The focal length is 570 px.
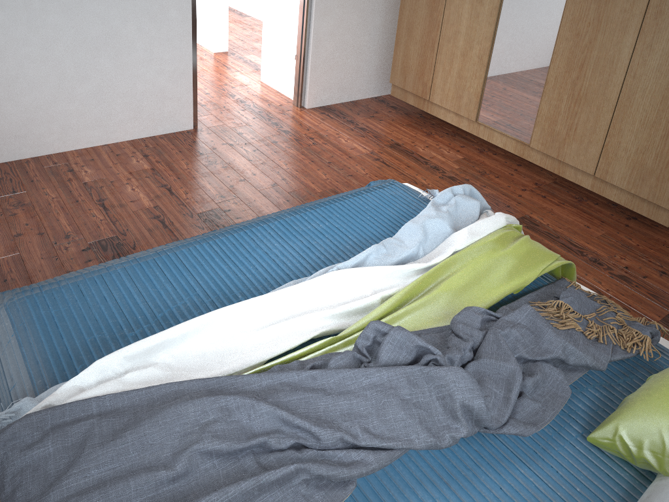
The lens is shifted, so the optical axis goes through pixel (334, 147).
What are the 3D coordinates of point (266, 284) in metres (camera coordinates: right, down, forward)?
(-0.24, 0.48, 2.01)

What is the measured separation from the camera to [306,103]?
443 centimetres

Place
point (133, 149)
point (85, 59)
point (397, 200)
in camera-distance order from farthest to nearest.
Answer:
point (133, 149)
point (85, 59)
point (397, 200)

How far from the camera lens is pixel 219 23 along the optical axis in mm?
5517

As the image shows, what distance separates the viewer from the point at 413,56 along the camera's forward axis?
4.23 meters

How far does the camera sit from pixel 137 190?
3093 millimetres

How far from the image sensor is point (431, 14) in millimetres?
4012

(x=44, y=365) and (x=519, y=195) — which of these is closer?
(x=44, y=365)

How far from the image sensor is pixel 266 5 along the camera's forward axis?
465 cm

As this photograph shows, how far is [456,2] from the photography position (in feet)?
12.5

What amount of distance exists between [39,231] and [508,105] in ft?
9.07

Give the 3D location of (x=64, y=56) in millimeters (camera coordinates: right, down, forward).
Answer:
(-1525, -513, 3218)

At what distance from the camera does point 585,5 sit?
10.2 feet

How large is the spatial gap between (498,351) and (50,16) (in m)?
2.81

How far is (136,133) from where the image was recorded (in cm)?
366

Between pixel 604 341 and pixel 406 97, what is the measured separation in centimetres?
281

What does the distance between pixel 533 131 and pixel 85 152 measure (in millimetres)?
2739

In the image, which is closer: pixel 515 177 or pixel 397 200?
pixel 397 200

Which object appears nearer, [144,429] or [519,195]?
[144,429]

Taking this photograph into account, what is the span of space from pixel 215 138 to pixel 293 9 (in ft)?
4.04

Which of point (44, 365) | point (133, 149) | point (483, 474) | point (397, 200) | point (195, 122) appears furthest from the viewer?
point (195, 122)

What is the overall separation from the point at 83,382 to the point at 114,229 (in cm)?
138

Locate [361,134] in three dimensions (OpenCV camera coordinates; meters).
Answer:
(0.19, -0.09, 4.08)
